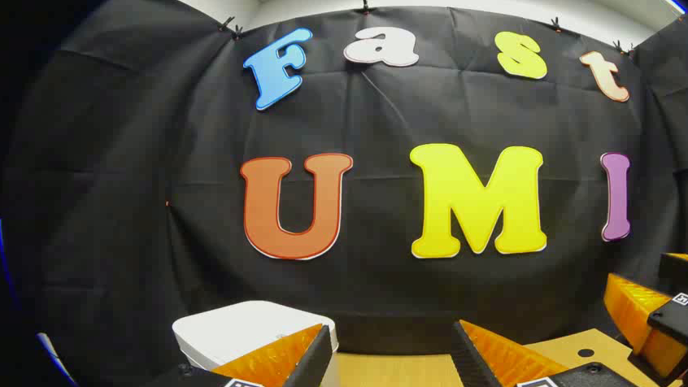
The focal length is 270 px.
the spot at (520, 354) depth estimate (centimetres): 7
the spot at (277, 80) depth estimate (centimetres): 77
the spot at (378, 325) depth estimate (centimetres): 56
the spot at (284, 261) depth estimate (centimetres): 62
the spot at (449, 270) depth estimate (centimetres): 54
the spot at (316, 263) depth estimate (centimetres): 61
